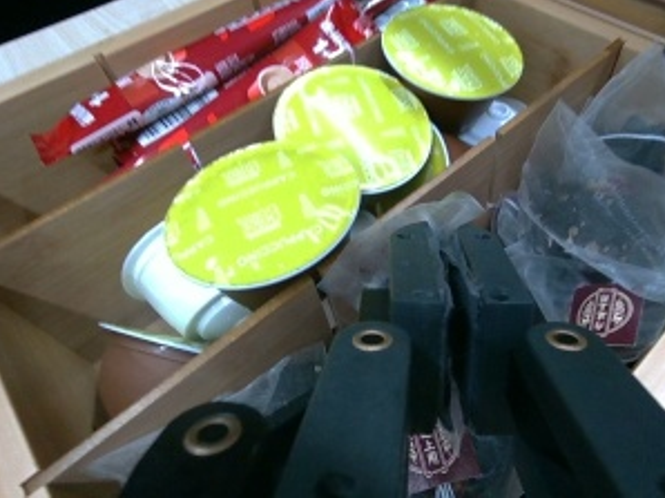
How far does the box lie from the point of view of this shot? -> about 135 millimetres
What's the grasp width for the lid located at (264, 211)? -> about 51 millimetres
